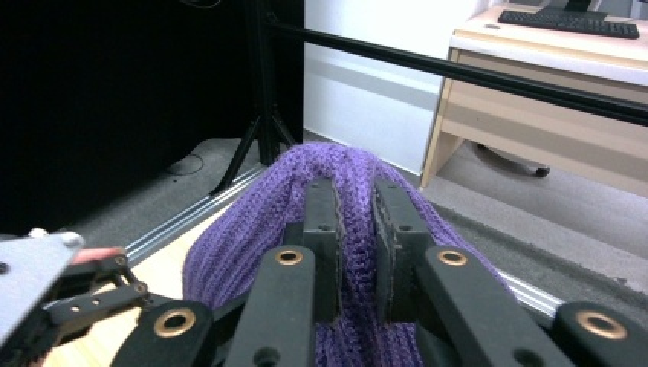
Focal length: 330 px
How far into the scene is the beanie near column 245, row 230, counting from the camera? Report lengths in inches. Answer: It's roughly 5 in from the lens.
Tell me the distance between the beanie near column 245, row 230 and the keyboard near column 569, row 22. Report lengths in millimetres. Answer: roughly 1512 mm
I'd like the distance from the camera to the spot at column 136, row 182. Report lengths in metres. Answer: 1.59 m, roughly.
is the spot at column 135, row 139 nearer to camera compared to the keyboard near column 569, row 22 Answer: Nope
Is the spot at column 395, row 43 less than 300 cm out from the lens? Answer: Yep
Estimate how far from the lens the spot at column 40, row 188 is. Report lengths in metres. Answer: About 1.26 m.
